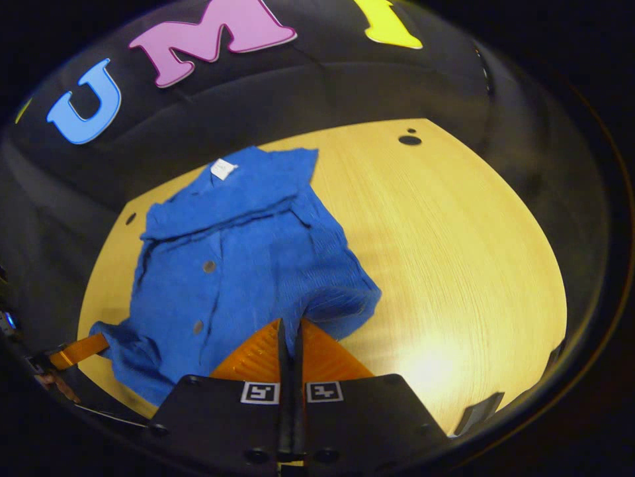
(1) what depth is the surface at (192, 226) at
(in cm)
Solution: 36.1
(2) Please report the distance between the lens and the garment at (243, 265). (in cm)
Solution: 29.6
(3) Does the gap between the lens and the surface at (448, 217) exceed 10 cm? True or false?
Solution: true
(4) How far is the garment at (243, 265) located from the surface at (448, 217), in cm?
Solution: 32.3
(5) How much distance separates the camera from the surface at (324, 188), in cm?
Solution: 37.0
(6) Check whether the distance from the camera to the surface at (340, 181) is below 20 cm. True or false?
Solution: false
